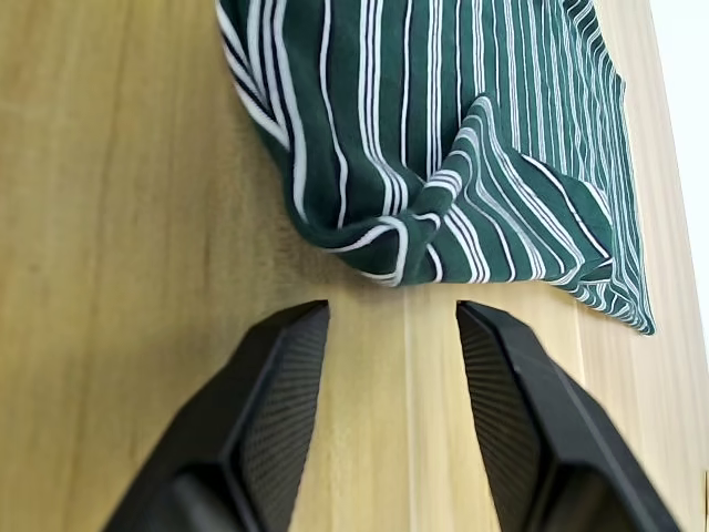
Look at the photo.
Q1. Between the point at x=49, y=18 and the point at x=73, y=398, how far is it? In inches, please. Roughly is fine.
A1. About 4 in, straight-line.

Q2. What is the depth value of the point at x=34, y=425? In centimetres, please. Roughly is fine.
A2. 7 cm.

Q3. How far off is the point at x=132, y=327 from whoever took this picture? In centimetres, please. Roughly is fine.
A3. Its depth is about 8 cm.

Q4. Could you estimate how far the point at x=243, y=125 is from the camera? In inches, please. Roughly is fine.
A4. About 4 in from the camera.

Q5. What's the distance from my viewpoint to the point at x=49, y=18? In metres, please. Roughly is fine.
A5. 0.08 m or so.

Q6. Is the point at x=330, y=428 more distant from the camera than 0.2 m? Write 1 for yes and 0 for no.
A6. 0

